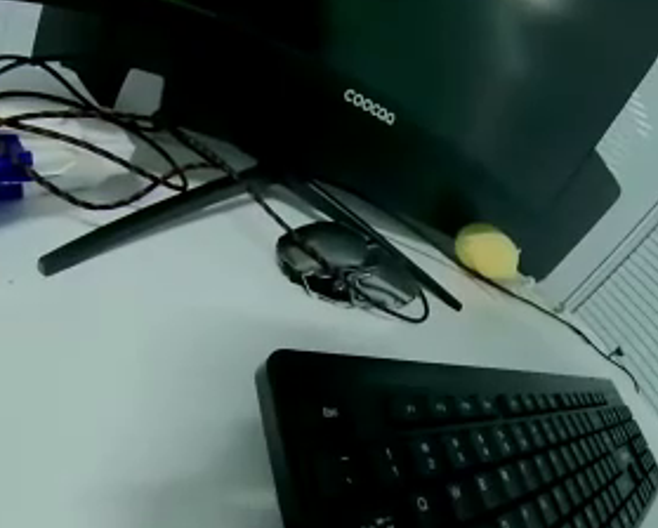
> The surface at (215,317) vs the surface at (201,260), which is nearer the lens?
surface at (215,317)
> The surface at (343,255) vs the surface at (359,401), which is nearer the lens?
surface at (359,401)
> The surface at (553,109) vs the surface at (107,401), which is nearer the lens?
surface at (107,401)
